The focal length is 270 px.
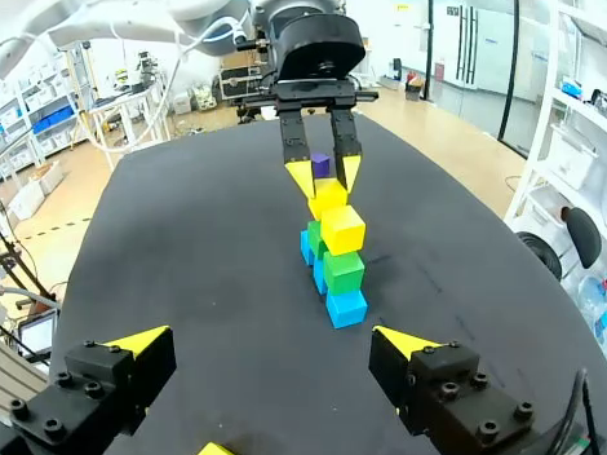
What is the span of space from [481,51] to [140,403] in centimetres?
438.3

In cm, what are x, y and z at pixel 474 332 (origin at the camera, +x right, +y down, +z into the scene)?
(18.5, 11.0, 23.4)

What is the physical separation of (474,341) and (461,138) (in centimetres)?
315.2

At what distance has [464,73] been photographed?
3.032 metres

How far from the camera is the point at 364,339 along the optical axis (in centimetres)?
24.1

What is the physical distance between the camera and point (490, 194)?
1828mm

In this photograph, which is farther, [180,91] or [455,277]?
[180,91]

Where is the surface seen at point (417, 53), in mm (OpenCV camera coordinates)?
(1995, -2942, 3657)

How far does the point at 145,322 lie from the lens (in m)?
0.246

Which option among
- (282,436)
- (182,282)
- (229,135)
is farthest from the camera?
(229,135)

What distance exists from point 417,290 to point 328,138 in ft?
1.355

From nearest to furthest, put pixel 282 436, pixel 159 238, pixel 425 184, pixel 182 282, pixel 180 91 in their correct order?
pixel 282 436 < pixel 182 282 < pixel 159 238 < pixel 425 184 < pixel 180 91

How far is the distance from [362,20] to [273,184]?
4.887 metres

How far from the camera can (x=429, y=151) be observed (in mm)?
2329

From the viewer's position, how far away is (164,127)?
2.513m

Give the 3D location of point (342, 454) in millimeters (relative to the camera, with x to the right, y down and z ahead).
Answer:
(35, 176, 157)

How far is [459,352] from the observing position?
6.7 cm

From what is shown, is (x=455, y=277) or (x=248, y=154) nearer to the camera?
(x=455, y=277)

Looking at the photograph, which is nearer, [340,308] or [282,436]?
[282,436]

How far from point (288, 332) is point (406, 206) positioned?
0.870 ft

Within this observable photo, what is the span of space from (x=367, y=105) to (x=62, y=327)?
12.590 feet

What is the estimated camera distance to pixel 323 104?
0.251m

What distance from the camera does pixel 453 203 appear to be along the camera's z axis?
408 millimetres
